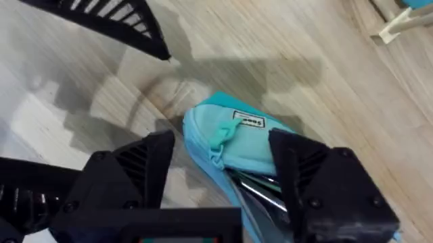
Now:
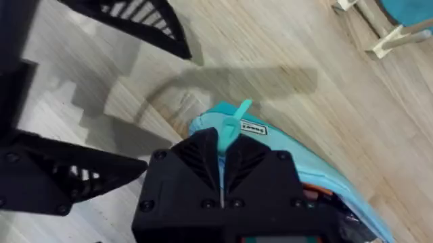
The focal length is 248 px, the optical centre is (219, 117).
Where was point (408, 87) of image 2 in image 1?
[416, 74]
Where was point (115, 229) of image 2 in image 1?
hidden
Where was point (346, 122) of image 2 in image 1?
[350, 112]
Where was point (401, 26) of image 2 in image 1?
[409, 9]
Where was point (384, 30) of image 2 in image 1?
[391, 13]
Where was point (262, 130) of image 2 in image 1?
[260, 122]
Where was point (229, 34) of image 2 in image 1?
[226, 18]
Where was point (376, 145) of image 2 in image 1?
[381, 135]
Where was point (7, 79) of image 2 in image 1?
out of view
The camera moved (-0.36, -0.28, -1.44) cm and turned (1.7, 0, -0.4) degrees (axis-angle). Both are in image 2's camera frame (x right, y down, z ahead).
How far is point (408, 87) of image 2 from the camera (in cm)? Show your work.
Match in image 1: (416, 74)
Lens distortion: small
Without the rotation = (416, 74) rotated by (-1.7, 0, 0.4) degrees = (415, 83)
Disparity in x = 415 - 408 = 7 px, too small to triangulate
Depth ≈ 30.1 cm
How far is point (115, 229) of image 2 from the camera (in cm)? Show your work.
Match in image 1: hidden, so can't triangulate
Depth ≈ 30.9 cm
